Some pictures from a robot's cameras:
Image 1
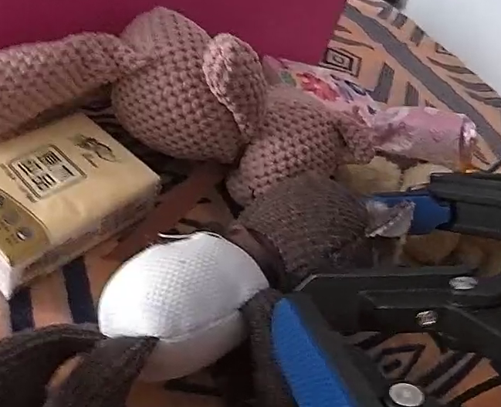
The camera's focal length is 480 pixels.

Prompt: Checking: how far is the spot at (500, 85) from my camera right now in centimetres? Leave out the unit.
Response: 143.5

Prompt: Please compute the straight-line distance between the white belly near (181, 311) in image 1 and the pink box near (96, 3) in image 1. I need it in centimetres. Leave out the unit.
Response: 15.2

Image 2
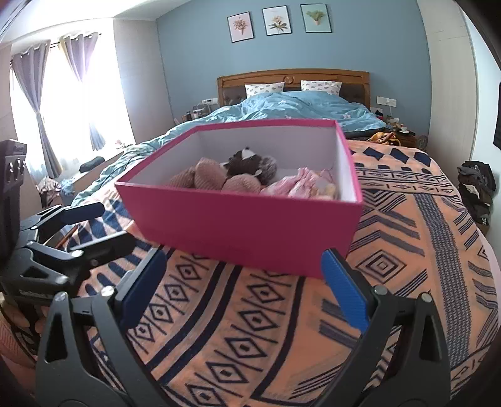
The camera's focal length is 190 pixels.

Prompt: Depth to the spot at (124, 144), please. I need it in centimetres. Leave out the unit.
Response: 216.2

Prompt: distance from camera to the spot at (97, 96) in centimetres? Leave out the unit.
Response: 164.3

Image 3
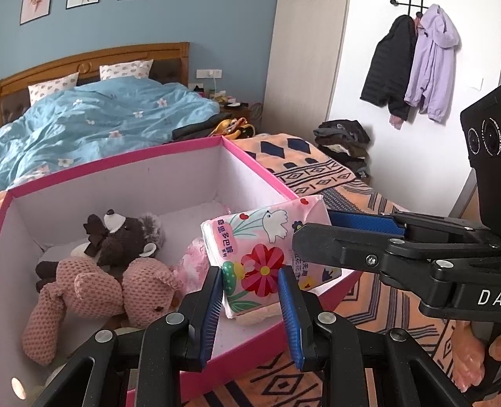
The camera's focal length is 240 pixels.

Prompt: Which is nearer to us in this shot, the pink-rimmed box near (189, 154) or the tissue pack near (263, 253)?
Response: tissue pack

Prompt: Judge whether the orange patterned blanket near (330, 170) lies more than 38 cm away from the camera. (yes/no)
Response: yes

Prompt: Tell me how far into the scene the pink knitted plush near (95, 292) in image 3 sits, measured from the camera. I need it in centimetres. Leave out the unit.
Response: 14.2

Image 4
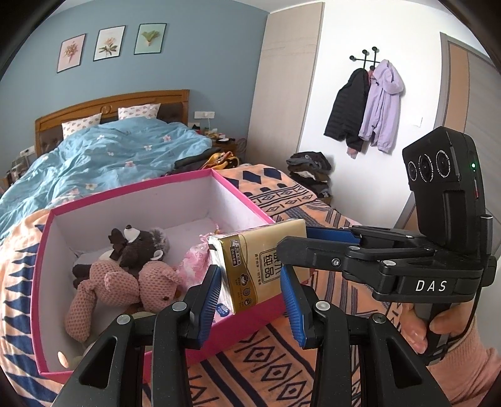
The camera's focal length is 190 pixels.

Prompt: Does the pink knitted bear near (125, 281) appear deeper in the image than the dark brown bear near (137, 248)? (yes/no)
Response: no

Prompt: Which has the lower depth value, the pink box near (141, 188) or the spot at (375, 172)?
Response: pink box near (141, 188)

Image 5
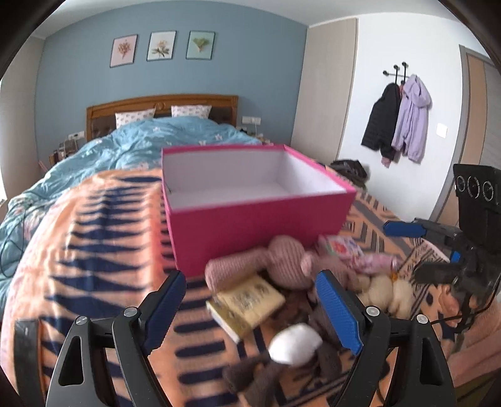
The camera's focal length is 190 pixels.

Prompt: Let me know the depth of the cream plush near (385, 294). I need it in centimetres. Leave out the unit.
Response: 20.7

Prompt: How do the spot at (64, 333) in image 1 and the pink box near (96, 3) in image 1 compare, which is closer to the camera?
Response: spot at (64, 333) in image 1

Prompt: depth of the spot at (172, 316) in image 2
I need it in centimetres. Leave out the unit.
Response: 17.0

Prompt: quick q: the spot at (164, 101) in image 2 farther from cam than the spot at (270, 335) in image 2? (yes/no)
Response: yes

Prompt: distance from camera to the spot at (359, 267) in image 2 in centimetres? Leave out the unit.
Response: 18.1

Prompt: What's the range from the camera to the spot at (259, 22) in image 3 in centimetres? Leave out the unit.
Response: 182.4

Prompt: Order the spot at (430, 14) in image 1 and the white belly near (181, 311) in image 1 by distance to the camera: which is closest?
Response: white belly near (181, 311) in image 1

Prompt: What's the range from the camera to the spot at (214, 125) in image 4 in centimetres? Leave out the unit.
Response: 205.2

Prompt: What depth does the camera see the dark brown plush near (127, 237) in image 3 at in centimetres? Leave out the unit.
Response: 21.7

